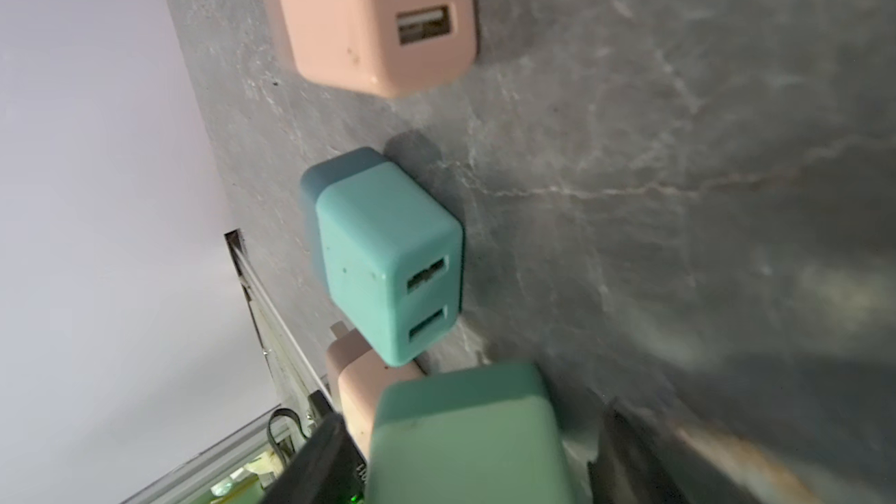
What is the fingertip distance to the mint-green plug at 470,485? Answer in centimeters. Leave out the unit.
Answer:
0.9
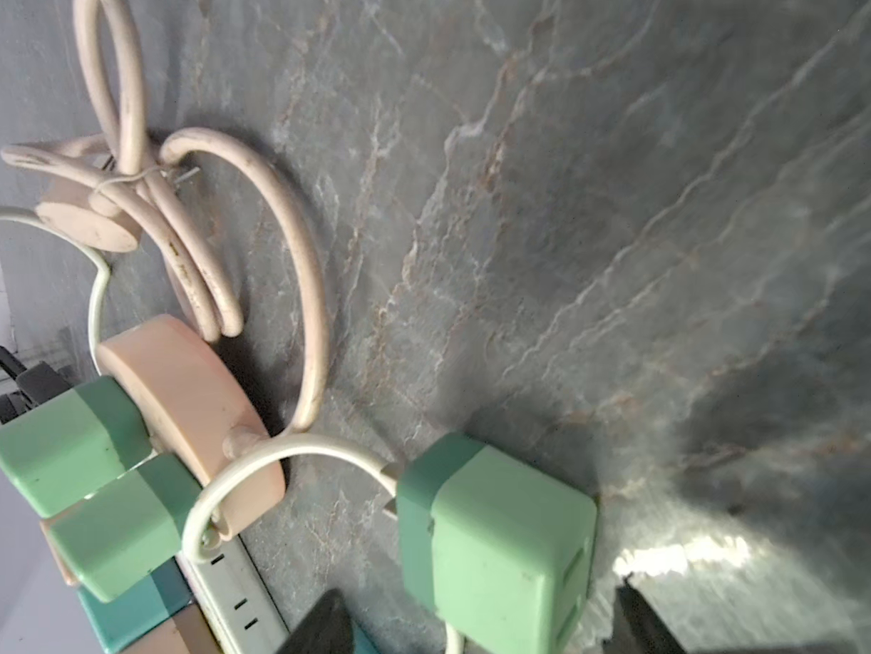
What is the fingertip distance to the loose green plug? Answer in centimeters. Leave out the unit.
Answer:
1.4
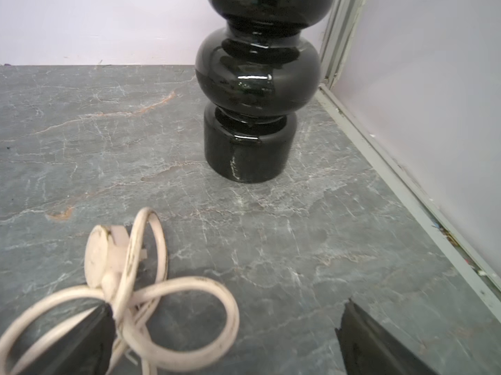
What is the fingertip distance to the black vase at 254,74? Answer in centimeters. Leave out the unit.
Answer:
14.5
